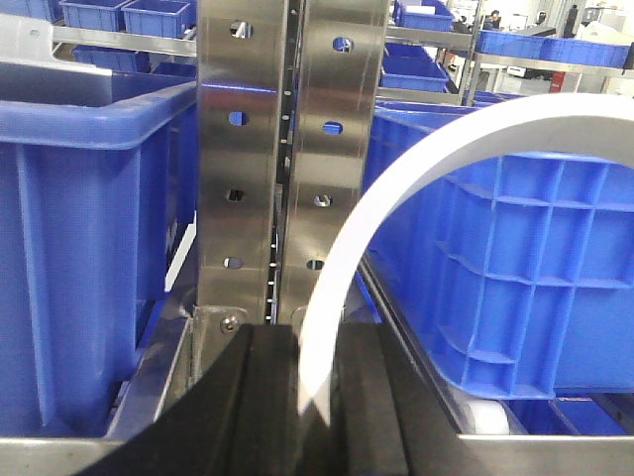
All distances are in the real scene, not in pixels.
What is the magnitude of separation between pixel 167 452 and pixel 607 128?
0.119m

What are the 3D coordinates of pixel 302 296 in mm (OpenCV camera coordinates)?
(-2, 64, 386)

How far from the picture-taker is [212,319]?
0.335 metres

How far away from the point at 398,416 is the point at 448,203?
29.1cm

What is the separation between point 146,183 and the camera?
271mm

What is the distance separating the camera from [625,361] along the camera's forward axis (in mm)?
322

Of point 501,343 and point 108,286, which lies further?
point 501,343

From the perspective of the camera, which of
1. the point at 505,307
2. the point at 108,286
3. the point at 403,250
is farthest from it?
the point at 403,250

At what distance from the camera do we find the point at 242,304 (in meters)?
0.332

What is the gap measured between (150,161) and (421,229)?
0.746 feet

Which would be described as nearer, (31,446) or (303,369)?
(303,369)

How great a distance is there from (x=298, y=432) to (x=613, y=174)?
0.264 meters

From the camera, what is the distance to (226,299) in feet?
1.081

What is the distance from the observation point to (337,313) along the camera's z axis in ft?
0.339

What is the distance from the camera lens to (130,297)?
272 millimetres

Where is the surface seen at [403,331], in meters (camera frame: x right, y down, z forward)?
(0.081, 0.096, 0.403)

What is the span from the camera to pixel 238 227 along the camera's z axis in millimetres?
307

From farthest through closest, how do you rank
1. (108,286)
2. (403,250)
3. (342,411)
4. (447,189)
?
(403,250)
(447,189)
(108,286)
(342,411)

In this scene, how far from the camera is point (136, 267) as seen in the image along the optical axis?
272 millimetres

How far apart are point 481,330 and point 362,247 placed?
0.230 metres

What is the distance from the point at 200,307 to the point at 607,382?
277mm

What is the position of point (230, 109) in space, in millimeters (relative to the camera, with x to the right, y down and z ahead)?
(-42, -59, 275)

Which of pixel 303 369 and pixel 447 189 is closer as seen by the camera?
pixel 303 369
